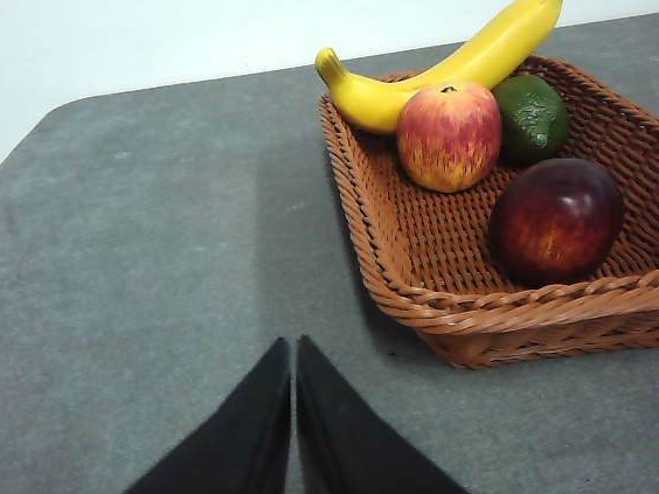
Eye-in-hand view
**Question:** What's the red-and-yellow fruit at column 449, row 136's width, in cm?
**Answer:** Just about 6.7 cm.

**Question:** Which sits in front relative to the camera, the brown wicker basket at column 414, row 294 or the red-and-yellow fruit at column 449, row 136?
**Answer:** The nearer one is the brown wicker basket.

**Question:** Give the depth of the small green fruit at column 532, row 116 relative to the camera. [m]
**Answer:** It's 0.363 m away.

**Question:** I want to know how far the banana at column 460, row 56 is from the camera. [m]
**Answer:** 0.409 m or so.

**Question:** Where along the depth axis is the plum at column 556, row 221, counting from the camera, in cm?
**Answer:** Somewhere near 25.7 cm.

